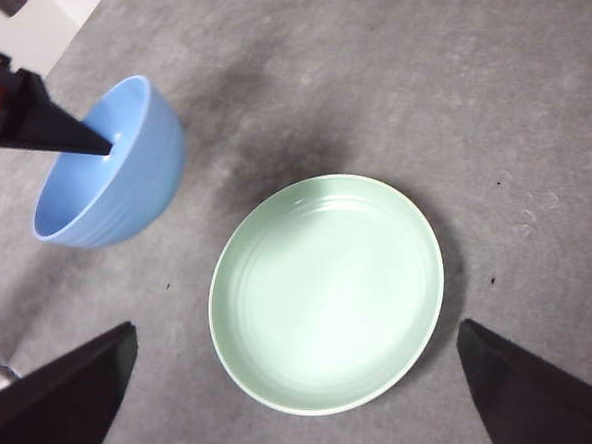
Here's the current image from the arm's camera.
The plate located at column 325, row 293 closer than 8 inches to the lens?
no
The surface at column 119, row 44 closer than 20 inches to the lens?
no
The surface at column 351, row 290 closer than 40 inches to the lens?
yes
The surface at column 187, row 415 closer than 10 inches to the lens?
no
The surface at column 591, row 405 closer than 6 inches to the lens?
yes
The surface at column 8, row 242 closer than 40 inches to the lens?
yes
